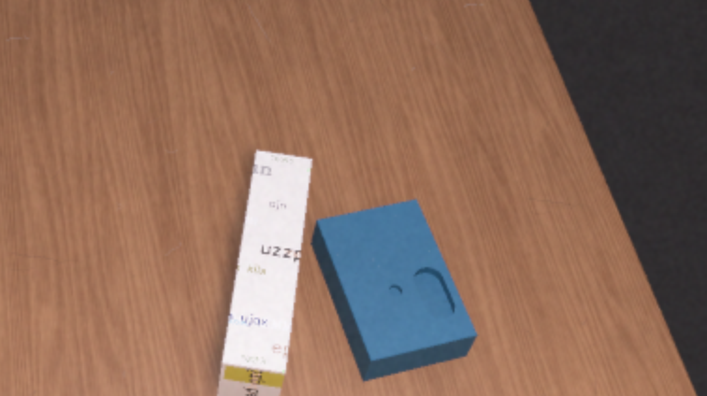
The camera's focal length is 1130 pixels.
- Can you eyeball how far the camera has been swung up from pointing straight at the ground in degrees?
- 35°
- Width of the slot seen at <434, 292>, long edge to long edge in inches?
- 0.7 in
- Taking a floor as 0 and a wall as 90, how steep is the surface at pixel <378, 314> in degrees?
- 0°
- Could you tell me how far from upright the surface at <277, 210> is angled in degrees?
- 90°
